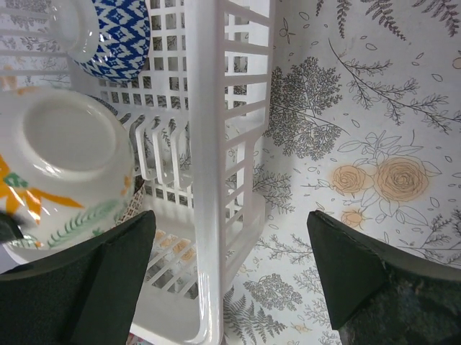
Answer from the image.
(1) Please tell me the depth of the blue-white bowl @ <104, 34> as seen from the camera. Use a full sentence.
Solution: From the lens, the blue-white bowl @ <104, 34> is about 26.6 cm away.
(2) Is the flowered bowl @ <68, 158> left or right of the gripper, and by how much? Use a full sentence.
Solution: With respect to the gripper tips, the lateral displacement of the flowered bowl @ <68, 158> is 9.9 cm to the left.
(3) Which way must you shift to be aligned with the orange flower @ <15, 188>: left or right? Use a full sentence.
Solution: The side of the gripper that the orange flower @ <15, 188> is on is the left.
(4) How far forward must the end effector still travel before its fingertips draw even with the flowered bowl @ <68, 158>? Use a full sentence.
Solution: Along the tool axis, the flowered bowl @ <68, 158> sits beyond the tool tip by 3.5 cm.
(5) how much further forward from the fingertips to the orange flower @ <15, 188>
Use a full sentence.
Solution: The approach depth from the fingertips to the orange flower @ <15, 188> is about 1.2 cm.
